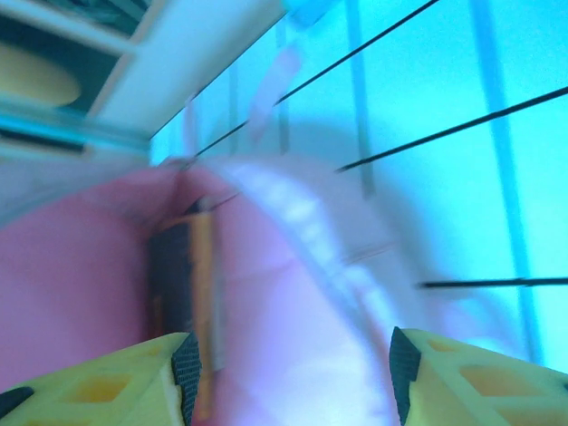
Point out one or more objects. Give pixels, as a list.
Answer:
- backpack (78,268)

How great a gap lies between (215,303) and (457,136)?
0.238 meters

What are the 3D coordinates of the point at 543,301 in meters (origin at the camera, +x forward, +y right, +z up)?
(0.187, 0.138, -0.047)

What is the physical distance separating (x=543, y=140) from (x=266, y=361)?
244mm

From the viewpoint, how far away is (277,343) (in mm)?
286

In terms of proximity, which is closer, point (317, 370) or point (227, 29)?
point (317, 370)

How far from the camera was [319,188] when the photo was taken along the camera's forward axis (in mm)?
233

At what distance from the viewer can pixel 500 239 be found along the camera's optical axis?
0.679ft

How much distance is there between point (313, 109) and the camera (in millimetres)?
346

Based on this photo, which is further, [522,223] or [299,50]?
[299,50]

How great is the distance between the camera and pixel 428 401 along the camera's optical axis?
0.225 ft

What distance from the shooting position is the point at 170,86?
572 mm

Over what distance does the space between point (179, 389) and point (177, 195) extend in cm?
31.6

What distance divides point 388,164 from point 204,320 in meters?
0.206

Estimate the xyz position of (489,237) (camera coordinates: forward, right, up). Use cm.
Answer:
(21.1, 12.3, -1.5)

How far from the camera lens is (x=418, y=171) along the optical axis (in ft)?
0.830

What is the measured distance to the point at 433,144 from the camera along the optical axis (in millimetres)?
246

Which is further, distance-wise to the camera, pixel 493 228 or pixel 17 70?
pixel 17 70
